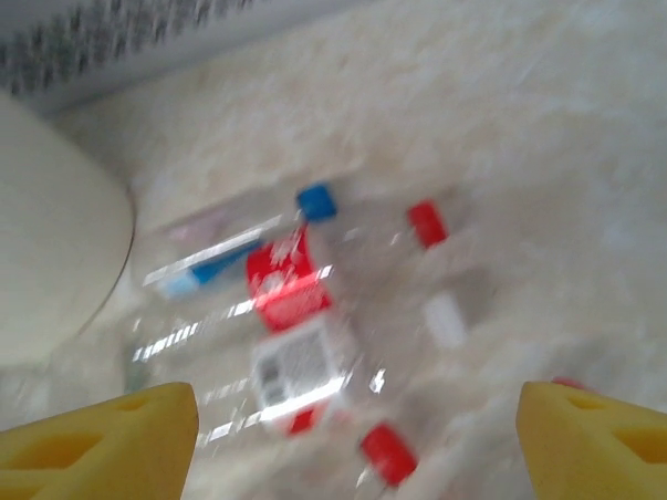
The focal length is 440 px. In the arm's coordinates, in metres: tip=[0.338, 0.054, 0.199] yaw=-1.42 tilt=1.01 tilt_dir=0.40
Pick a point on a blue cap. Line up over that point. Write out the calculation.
Blue cap: at (315, 201)
Spot straight below the gripper: (475, 449)
Error right in the picture ≈ -0.086 m
Error up in the picture ≈ 0.165 m
Picture right, in the arm's axes = (cos(yaw), sin(yaw)) = (cos(-1.42), sin(-1.42)) = (0.150, -0.989)
Picture up, in the arm's axes = (-sin(yaw), cos(yaw)) = (0.989, 0.150)
Move = error right · picture right + error up · picture up = -0.086 · (0.150, -0.989) + 0.165 · (0.989, 0.150) = (0.150, 0.110) m
Target = tip + move = (0.338, 0.054) + (0.150, 0.110) = (0.488, 0.164) m
Length of the move = √(0.150² + 0.110²) = 0.186 m
Already lined up (within 0.02 m)? 0.186 ≥ 0.02, so no
